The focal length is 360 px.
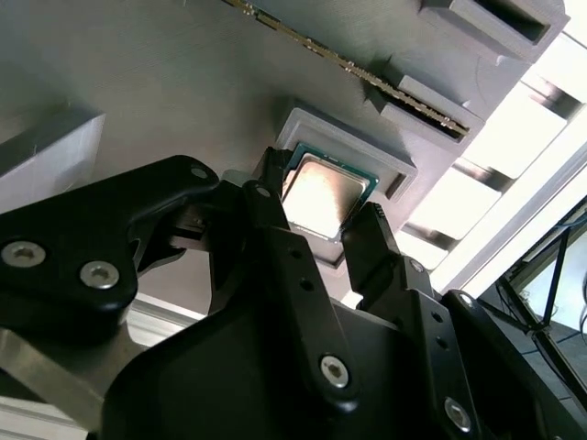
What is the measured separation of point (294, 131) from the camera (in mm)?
139

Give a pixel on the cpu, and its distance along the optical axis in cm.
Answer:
(325, 194), 15.2 cm

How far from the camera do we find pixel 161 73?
140 millimetres

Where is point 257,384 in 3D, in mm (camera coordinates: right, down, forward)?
(-6, 29, 62)

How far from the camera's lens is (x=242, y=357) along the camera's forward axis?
0.07 m

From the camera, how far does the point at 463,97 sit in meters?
0.14

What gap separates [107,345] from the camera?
0.07m

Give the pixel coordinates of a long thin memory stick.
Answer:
[353,71]

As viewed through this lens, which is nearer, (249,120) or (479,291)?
(249,120)

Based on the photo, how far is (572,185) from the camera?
6.75 inches

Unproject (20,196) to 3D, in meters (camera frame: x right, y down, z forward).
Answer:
(-0.087, -0.007, 0.115)

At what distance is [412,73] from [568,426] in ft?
0.39

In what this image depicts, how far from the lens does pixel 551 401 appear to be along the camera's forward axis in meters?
0.08

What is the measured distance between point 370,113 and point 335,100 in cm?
1.5

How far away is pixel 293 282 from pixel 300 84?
90mm

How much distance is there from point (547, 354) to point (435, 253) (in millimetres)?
993

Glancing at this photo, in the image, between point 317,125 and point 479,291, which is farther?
point 479,291

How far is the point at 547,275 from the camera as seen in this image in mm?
1131

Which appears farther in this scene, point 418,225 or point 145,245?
point 418,225
